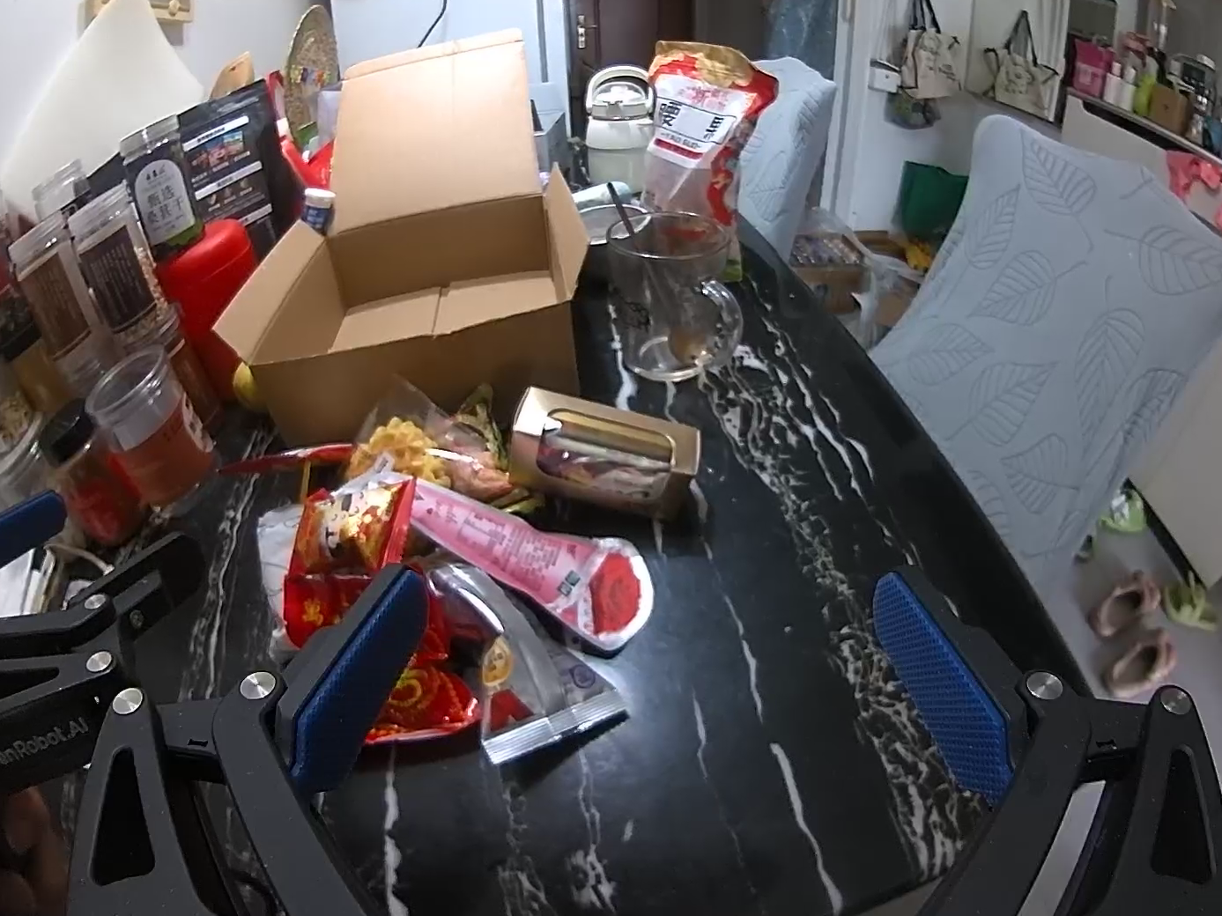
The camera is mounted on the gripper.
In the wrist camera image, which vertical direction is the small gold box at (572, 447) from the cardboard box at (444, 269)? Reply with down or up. down
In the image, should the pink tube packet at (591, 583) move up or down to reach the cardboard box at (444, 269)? up
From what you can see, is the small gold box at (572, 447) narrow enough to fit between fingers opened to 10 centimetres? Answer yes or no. yes
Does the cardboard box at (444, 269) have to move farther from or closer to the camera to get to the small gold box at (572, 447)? closer
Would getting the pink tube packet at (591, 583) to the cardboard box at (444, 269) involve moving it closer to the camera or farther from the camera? farther
